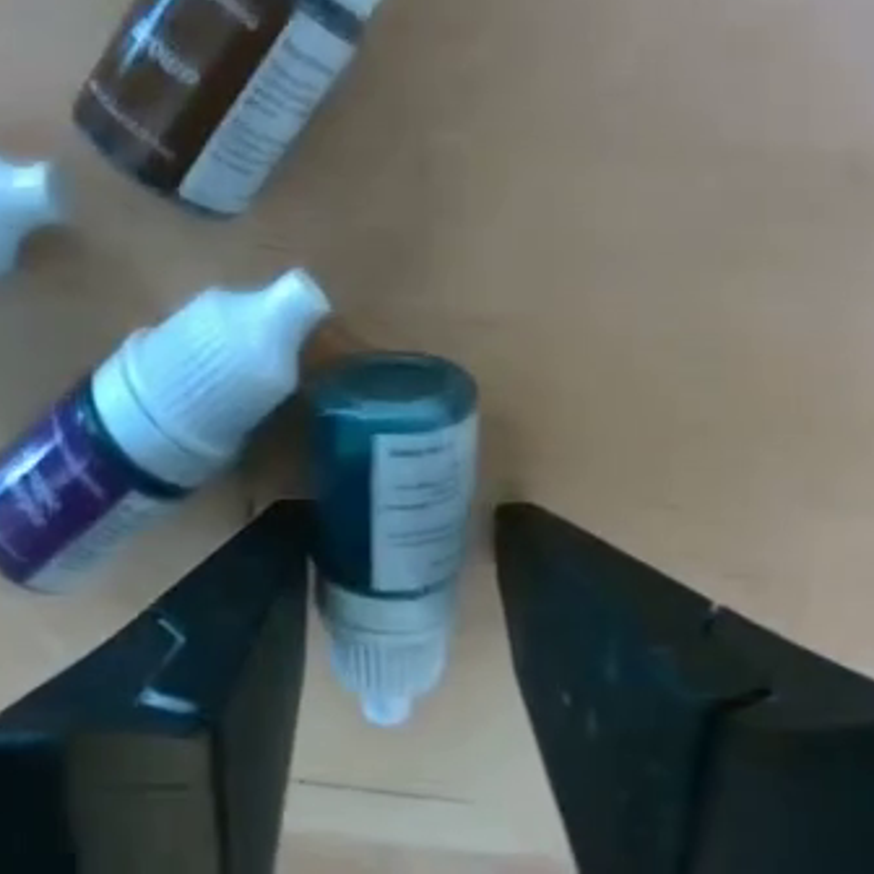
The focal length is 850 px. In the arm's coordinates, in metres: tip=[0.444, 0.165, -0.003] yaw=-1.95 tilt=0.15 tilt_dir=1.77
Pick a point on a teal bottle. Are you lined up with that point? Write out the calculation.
Teal bottle: at (394, 469)
Spot straight below the gripper: (424, 548)
Offset right in the picture: about -0.003 m
Offset up in the picture: about 0.019 m
Picture right, in the arm's axes = (cos(yaw), sin(yaw)) = (cos(-1.95), sin(-1.95)) = (-0.370, -0.929)
Picture up, in the arm's axes = (-sin(yaw), cos(yaw)) = (0.929, -0.370)
Move = offset right * picture right + offset up * picture up = -0.003 * (-0.370, -0.929) + 0.019 * (0.929, -0.370) = (0.019, -0.004) m
Goal = tip + move = (0.444, 0.165) + (0.019, -0.004) = (0.463, 0.161) m
Distance to move = sqrt(0.019^2 + (-0.004)^2) = 0.019 m
Lined up (within 0.02 m)? 0.019 < 0.02, so yes
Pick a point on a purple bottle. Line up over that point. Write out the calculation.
Purple bottle: at (100, 446)
Spot straight below the gripper: (424, 548)
Offset right in the picture: about -0.033 m
Offset up in the picture: about 0.021 m
Picture right, in the arm's axes = (cos(yaw), sin(yaw)) = (cos(-1.95), sin(-1.95)) = (-0.370, -0.929)
Picture up, in the arm's axes = (-sin(yaw), cos(yaw)) = (0.929, -0.370)
Move = offset right * picture right + offset up * picture up = -0.033 * (-0.370, -0.929) + 0.021 * (0.929, -0.370) = (0.032, 0.023) m
Goal = tip + move = (0.444, 0.165) + (0.032, 0.023) = (0.476, 0.188) m
Distance to move = sqrt(0.032^2 + 0.023^2) = 0.039 m
Lined up already (within 0.02 m)? 0.039 >= 0.02, so no
